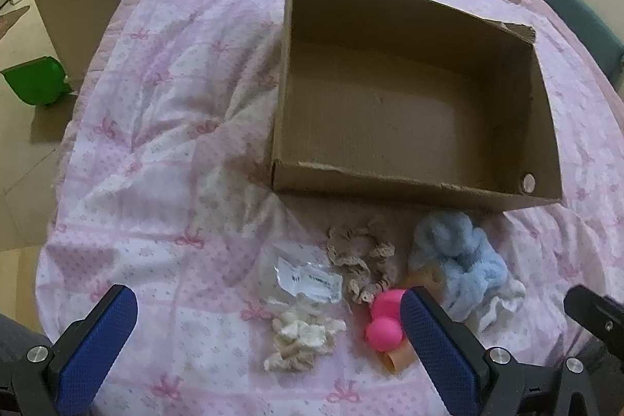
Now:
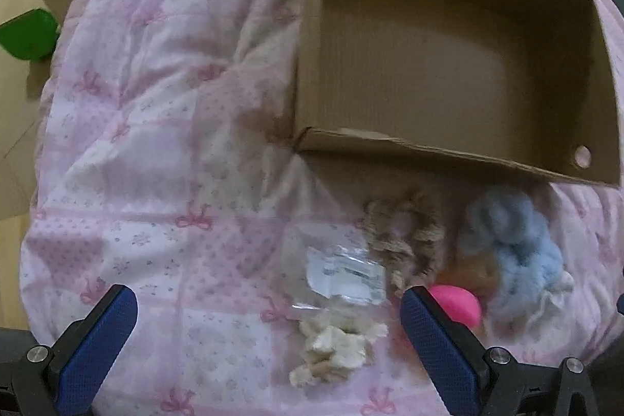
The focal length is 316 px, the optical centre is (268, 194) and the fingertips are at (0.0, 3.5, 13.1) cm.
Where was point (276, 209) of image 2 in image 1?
[255, 232]
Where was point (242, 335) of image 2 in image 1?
[225, 329]
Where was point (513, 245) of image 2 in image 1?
[456, 257]
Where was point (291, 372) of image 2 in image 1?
[265, 360]
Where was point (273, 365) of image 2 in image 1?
[250, 355]
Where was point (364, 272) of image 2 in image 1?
[325, 280]
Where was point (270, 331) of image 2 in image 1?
[248, 327]
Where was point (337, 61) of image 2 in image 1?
[307, 119]
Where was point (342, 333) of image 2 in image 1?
[306, 324]
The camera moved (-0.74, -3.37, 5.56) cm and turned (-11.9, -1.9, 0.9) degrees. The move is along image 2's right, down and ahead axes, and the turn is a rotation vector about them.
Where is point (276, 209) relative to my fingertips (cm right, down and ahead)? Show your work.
In image 1: (255, 232)
Lens distortion: small
With the camera's turn undone = (255, 232) rotated by (11.9, 1.9, -0.9) degrees = (266, 166)
Parallax in y = 166 - 209 = -43 px
Pixels from centre = 166 - 194 = -28 px
Depth = (focal length * move down - pixels from centre * move ahead) / parallax = (316 * (-3.37) - (-28) * 5.56) / (-43) = (-1064.92 - (-155.68)) / (-43) = -909.24 / (-43) = 21.1 cm
Right of the camera = (x - centre x) * depth / focal length = (276 - 268) * 21.1 / 316 = 0.5 cm
Down from the camera = (y - centre y) * depth / focal length = (209 - 194) * 21.1 / 316 = 1.0 cm
Offset = (right, down, depth) - fingertips = (0.5, 1.0, 21.1) - (0.0, 3.5, 13.1) = (0.5, -2.5, 8.0) cm
Between the fingers? no
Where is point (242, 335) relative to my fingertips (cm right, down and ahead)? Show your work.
In image 1: (225, 329)
Lens distortion: small
With the camera's turn undone = (225, 329) rotated by (11.9, 1.9, -0.9) degrees = (239, 257)
Parallax in y = 257 - 335 = -78 px
Pixels from centre = 257 - 194 = 63 px
Depth = (focal length * move down - pixels from centre * move ahead) / parallax = (316 * (-3.37) - 63 * 5.56) / (-78) = (-1064.92 - 350.28) / (-78) = -1415.2 / (-78) = 18.1 cm
Right of the camera ~ -1.6 cm
Down from the camera ~ 8.7 cm
Offset = (right, down, depth) - fingertips = (-1.6, 8.7, 18.1) - (0.0, 3.5, 13.1) = (-1.6, 5.2, 5.0) cm
Between the fingers? no
